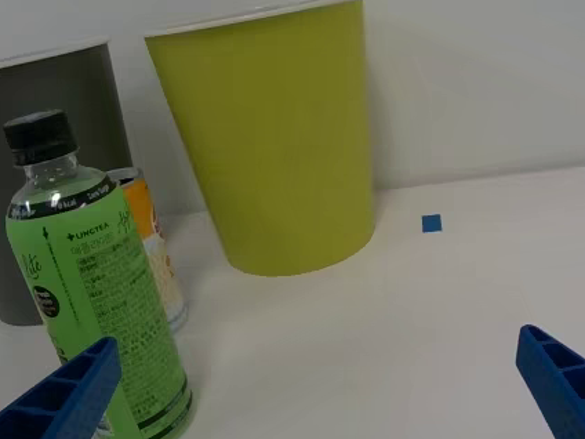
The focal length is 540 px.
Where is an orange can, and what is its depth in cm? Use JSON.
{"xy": [134, 184], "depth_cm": 40.5}
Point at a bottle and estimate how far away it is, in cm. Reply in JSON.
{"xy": [79, 246], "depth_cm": 27.1}
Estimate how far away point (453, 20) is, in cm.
57.2
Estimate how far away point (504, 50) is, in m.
0.580
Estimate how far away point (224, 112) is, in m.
0.431
